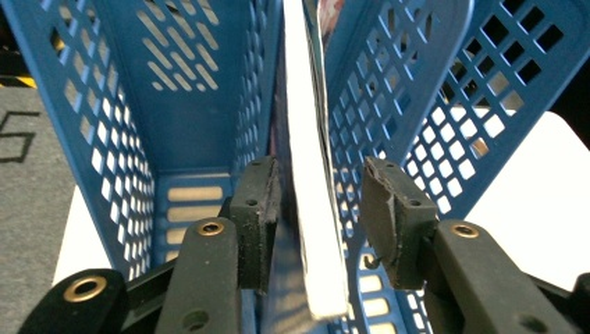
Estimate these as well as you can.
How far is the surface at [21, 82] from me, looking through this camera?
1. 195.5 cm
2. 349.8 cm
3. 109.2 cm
3.
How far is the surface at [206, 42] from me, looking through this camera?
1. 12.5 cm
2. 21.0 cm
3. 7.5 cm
2.
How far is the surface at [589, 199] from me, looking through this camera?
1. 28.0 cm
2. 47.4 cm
2.
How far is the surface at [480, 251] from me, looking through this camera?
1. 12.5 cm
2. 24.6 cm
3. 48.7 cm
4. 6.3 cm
4.
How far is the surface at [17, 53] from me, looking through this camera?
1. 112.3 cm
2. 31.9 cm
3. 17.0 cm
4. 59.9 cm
1.
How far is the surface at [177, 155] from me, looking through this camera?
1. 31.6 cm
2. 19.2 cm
1.
